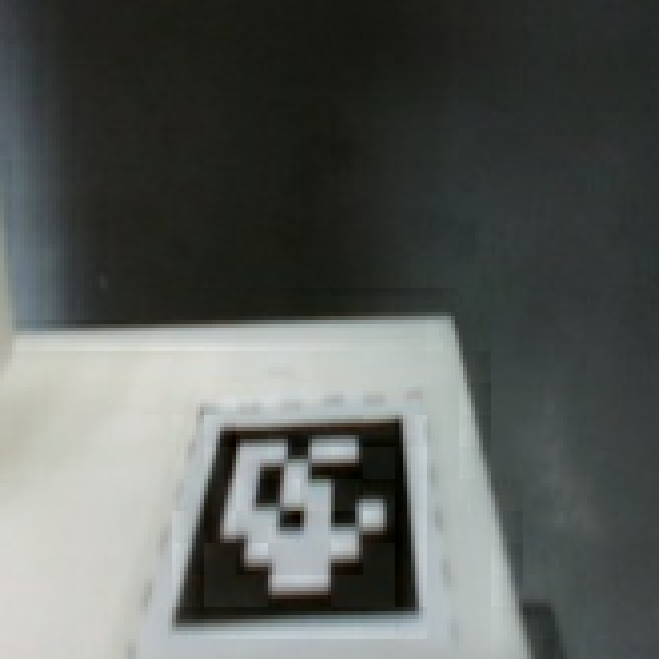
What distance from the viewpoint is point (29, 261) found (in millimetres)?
138

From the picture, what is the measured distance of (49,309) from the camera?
0.140 metres

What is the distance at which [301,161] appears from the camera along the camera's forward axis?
0.425 feet

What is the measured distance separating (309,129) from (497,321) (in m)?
0.046

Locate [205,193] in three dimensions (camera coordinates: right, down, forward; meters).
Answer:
(-0.026, -0.016, 0.132)

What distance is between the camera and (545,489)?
0.465 feet

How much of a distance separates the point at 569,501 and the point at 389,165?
61 mm

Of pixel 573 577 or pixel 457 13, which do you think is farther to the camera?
pixel 573 577

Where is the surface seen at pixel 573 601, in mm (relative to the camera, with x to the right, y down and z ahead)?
(58, 36, 148)

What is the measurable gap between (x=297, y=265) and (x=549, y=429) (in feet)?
0.196

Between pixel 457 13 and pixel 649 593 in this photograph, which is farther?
pixel 649 593

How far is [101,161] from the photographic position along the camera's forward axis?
0.132 m

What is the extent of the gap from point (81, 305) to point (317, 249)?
0.051 meters

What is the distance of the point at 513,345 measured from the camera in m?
0.135

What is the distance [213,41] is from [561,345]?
0.266 ft

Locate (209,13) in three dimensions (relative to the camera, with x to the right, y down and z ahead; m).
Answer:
(-0.023, -0.035, 0.125)

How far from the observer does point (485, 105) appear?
125mm

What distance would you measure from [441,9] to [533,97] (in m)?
0.021

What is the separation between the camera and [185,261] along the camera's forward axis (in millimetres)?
136

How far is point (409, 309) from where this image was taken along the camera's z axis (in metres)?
0.135
